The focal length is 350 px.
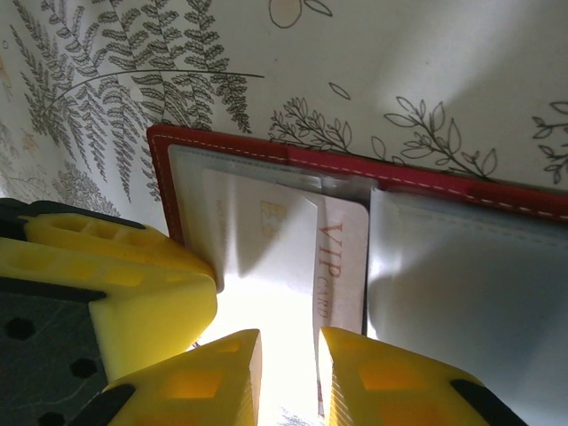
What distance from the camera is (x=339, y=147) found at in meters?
0.08

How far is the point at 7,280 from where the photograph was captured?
7.9cm

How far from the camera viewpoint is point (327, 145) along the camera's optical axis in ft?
0.27

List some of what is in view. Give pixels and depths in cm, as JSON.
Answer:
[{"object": "pale credit card", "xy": [257, 244], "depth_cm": 10.5}]

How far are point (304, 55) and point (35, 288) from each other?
82mm

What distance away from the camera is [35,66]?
0.15m

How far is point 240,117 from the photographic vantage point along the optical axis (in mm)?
96

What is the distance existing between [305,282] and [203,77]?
2.55 inches

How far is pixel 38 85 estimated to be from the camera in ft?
0.52

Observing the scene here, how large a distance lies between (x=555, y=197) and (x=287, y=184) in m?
0.06

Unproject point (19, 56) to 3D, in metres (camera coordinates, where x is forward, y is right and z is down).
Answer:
(0.159, -0.124, -0.072)

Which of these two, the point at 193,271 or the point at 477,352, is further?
the point at 193,271

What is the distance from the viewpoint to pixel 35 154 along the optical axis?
0.660ft

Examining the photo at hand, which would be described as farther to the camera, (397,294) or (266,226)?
(266,226)

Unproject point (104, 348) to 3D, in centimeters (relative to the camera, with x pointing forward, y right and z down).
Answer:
(8.5, -4.5, 3.4)

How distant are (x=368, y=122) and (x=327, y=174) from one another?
1.5cm

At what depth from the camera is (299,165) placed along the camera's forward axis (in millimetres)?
87

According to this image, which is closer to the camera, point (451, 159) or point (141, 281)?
point (451, 159)
